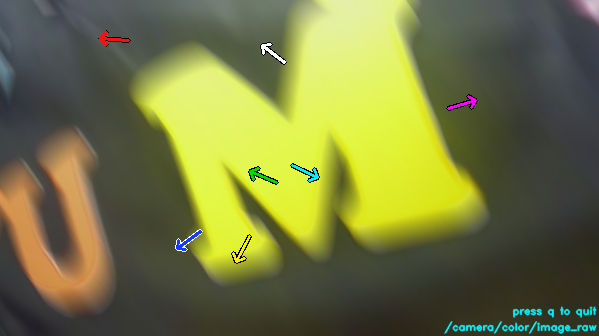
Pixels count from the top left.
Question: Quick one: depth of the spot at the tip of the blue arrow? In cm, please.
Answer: Roughly 48.3 cm.

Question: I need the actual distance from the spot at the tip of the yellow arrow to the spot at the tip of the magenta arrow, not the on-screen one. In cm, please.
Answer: Roughly 38.0 cm.

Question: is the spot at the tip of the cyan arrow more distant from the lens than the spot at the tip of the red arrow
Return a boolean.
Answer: False

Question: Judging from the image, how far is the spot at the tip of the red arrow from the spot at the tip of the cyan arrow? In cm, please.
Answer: Roughly 43.7 cm.

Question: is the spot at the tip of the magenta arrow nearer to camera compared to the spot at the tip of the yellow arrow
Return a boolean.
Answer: True

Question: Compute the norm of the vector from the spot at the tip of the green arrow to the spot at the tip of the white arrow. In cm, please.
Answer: Roughly 18.8 cm.

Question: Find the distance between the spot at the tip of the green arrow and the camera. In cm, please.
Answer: Roughly 45.2 cm.

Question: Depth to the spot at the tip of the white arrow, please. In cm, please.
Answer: Roughly 45.1 cm.

